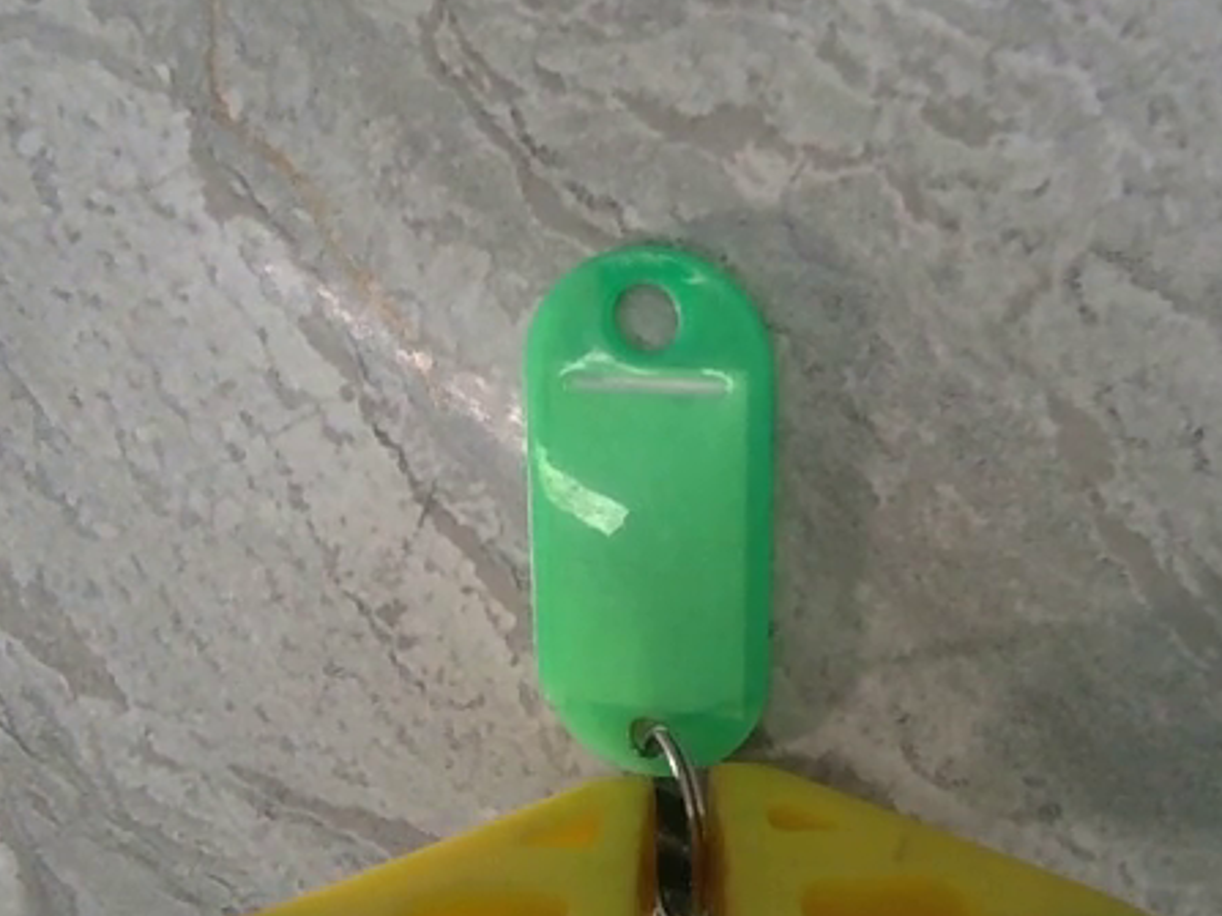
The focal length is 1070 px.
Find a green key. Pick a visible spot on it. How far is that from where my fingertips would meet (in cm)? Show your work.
Where the fingertips would meet: at (685, 821), depth ≈ 9.3 cm
Green key: at (643, 504), depth ≈ 9.2 cm
Forward = object depth − fingertip depth = 9.2 − 9.3 = -0.1 cm
Right of the fingertips ≈ -0.4 cm
Down from the fingertips ≈ -2.8 cm
Straight-line distance = √(forward² + right² + down²) = √((-0.1)² + (-0.4)² + (-2.8)²) = 2.8 cm
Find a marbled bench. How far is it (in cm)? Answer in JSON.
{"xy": [1160, 170], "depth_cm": 8.0}
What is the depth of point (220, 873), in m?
0.12
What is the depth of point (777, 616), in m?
0.10
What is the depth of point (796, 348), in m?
0.09
